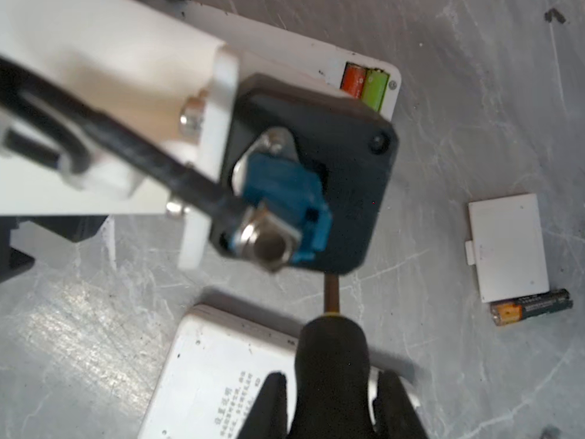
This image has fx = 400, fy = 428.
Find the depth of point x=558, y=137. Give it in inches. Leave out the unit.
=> 8.1
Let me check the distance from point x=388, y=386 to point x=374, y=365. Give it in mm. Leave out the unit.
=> 132
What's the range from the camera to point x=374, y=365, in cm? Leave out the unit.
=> 21.3
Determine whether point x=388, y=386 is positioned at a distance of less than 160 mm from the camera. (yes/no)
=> Yes
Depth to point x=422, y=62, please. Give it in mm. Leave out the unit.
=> 200
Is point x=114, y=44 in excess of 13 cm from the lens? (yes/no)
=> No
